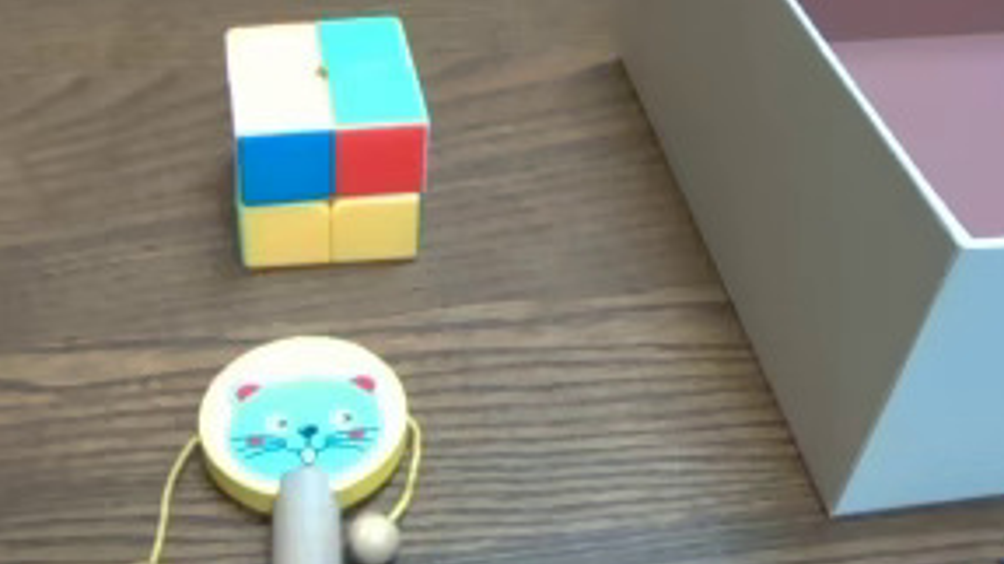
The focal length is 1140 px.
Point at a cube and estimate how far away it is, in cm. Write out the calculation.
Position in the image: (327, 96)
Endpoints: (236, 146), (428, 135)
Size in the image = √((428 - 236)² + (146 - 135)²) = 192 px
Physical size ≈ 4.9 cm
Distance from the camera = focal length × physical size / size in the image = 1140 × 4.9 / 192 = 29.1 cm
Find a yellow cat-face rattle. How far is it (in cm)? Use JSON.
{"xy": [306, 436], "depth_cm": 26.6}
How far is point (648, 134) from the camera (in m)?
0.374
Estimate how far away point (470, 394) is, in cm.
29.1
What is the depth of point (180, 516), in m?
0.261
